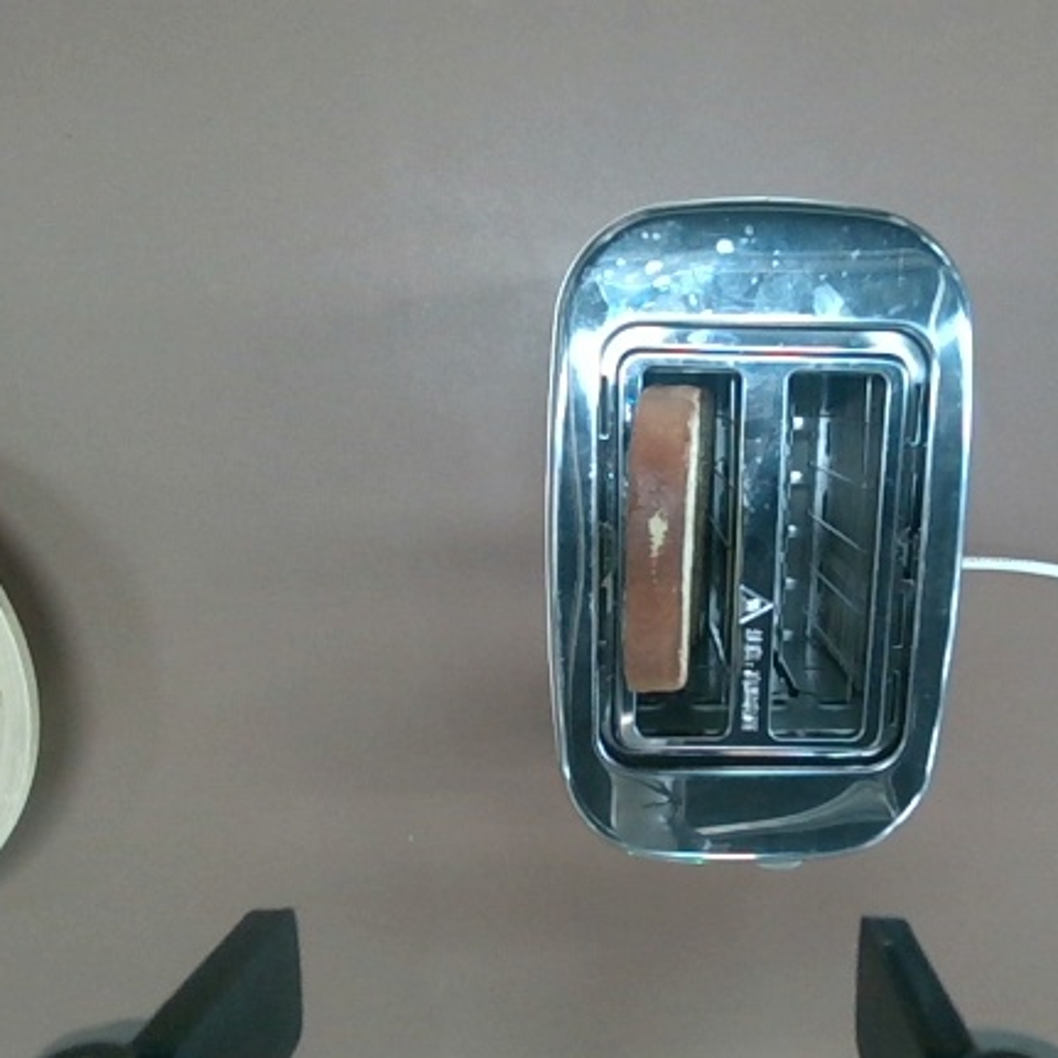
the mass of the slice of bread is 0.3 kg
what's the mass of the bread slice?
it's 0.3 kg

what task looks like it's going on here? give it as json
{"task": "toasting bread, either putting a slice in the toaster or taking it out"}

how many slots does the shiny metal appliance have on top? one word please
two

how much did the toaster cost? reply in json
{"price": null, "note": "can't tell from the photo"}

Next: overall length of the toaster at [754, 366]. Use mm.
roughly 249 millimetres

Give the depth of the toaster at [754, 366] relative to the camera. Use mm.
roughly 338 millimetres

Give your best guess for how wide the toaster at [754, 366] is. Use mm.
roughly 155 millimetres

